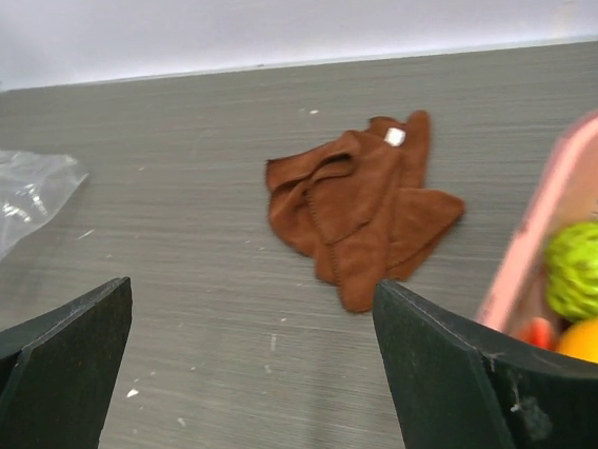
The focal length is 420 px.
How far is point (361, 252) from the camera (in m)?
0.404
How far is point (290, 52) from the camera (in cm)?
65.1
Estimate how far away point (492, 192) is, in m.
0.436
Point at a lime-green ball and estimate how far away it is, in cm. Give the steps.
Pixel: (572, 253)
Edge pixels: (572, 226), (572, 320)
Apparent size = 320 - 226 = 94 px
True size ~ 6.7 cm
Depth = focal length * true size / apparent size = 420 * 6.7 / 94 = 29.9 cm
